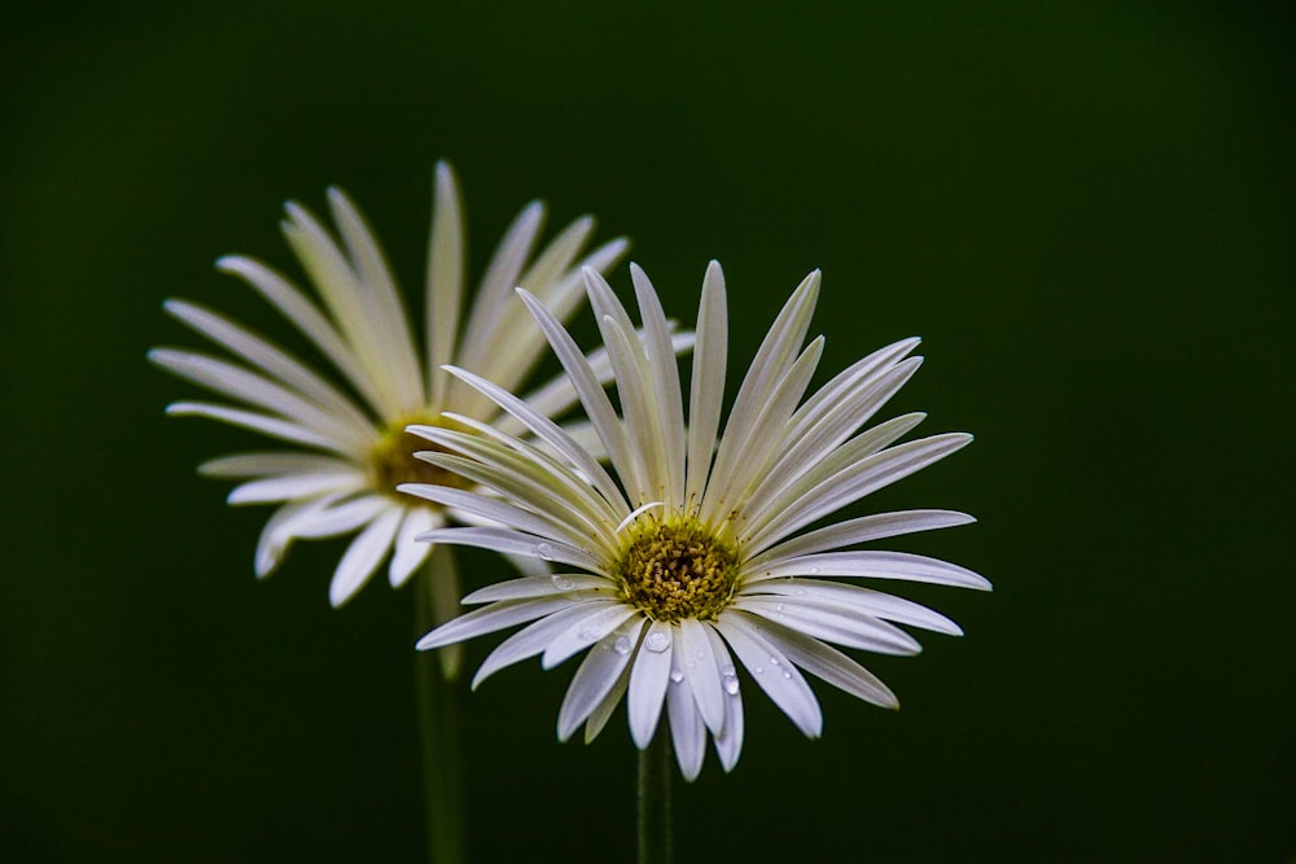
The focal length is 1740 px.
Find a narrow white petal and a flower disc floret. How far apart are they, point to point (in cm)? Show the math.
Narrow white petal: at (708, 380), depth ≈ 16.5 cm
Flower disc floret: at (677, 570), depth ≈ 16.6 cm
Gap in the image plane ≈ 1.8 cm
Depth gap = 16.6 - 16.5 = 0.1 cm
Total distance = √(gap in the image plane² + depth gap²) = √(1.8² + 0.1²) = 1.8 cm
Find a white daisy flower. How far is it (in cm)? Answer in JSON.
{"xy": [696, 526], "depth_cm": 17.1}
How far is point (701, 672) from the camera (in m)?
0.15
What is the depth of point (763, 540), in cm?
16.6
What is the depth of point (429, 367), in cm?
20.7
